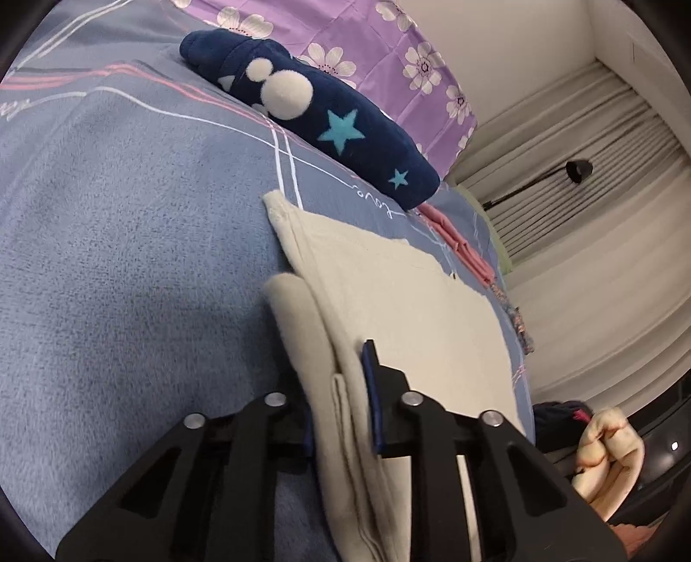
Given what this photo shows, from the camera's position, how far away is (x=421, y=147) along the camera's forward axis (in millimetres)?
1090

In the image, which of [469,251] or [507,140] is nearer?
[469,251]

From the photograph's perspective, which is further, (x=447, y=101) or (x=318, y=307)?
(x=447, y=101)

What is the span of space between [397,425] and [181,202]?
122 mm

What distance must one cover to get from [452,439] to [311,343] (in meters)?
0.056

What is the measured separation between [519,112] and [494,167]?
49.9cm

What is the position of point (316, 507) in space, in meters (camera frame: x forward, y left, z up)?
(0.073, 0.009, -0.085)

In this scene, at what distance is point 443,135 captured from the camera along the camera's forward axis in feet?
3.620

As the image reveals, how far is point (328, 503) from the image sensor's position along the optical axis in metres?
0.067

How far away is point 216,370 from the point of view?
3.22 inches

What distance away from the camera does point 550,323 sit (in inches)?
39.71

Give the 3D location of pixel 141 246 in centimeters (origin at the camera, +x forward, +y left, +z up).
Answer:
(7.9, 7.5, 1.3)

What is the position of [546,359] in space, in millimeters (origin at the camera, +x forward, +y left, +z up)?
(1014, -1039, -392)

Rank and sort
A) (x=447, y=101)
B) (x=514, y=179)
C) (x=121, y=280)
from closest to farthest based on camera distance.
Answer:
(x=121, y=280)
(x=447, y=101)
(x=514, y=179)

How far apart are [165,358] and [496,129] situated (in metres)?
1.933

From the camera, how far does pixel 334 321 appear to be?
103 mm

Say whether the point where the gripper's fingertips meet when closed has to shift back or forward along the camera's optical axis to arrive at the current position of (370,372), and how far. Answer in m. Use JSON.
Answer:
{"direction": "back", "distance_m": 0.038}

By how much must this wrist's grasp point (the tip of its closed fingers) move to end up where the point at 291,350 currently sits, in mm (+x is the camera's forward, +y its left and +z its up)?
(-40, 17, 11)

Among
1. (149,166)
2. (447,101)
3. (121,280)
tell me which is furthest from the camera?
(447,101)

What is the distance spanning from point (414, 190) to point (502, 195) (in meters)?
1.349

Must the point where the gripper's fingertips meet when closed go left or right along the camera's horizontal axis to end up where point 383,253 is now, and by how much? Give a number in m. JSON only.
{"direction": "right", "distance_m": 0.031}

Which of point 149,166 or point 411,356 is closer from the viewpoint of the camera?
point 149,166

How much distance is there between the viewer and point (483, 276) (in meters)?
0.557

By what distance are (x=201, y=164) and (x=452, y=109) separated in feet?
4.460

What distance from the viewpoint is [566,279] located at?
3.192ft

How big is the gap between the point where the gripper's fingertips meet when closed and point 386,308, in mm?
46

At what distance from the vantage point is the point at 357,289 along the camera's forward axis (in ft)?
0.484
